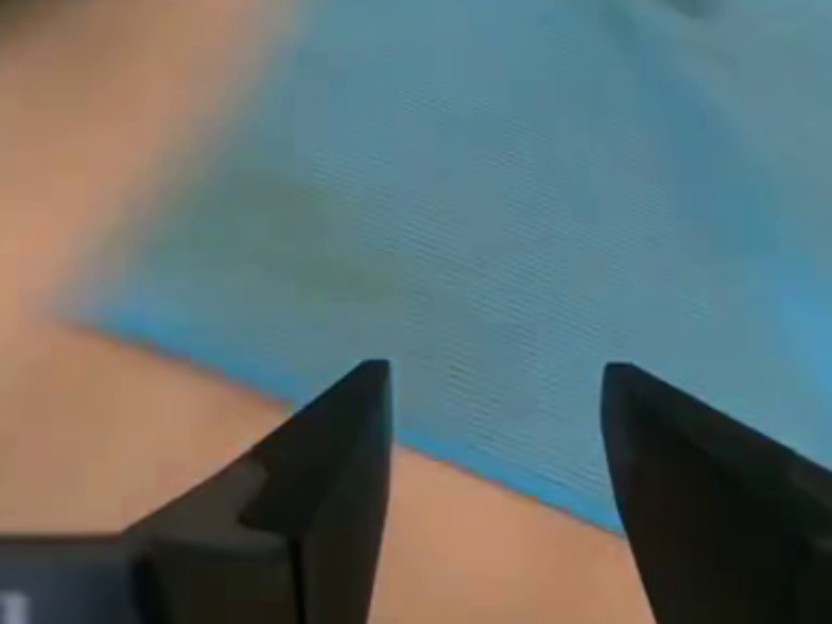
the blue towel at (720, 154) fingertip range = 15.1cm.
